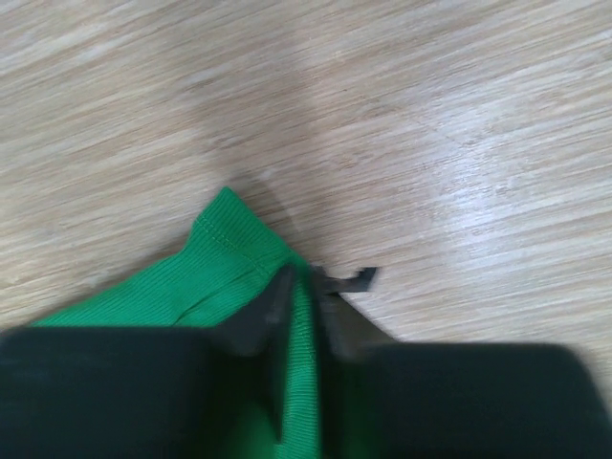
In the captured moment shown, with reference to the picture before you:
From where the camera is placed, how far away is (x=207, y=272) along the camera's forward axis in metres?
0.160

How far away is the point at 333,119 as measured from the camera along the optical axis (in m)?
0.133

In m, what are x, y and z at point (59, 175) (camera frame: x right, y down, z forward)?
(-0.100, -0.022, 0.150)

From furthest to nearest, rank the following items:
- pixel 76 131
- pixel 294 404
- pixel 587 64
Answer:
pixel 294 404
pixel 76 131
pixel 587 64

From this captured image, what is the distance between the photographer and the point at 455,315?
6.16 inches

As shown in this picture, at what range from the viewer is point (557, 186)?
5.29 inches

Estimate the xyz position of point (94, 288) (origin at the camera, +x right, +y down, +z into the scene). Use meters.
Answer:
(-0.097, 0.027, 0.168)

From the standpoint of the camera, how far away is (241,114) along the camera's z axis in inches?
5.34

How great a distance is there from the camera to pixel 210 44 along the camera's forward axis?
5.05 inches

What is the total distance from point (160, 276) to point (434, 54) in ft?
0.450

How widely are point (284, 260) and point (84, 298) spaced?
97 millimetres

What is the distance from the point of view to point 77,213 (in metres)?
0.156

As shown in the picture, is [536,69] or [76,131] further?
[76,131]

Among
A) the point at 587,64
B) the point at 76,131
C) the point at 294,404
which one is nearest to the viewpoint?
the point at 587,64

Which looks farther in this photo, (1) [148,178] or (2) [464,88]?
(1) [148,178]

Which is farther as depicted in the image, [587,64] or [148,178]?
[148,178]

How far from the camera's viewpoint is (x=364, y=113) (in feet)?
0.432

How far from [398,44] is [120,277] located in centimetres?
14.6

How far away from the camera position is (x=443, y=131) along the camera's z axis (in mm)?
131

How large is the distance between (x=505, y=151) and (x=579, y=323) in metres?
0.081

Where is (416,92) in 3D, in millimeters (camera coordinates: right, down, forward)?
(37, -47, 128)

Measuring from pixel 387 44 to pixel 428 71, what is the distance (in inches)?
0.65
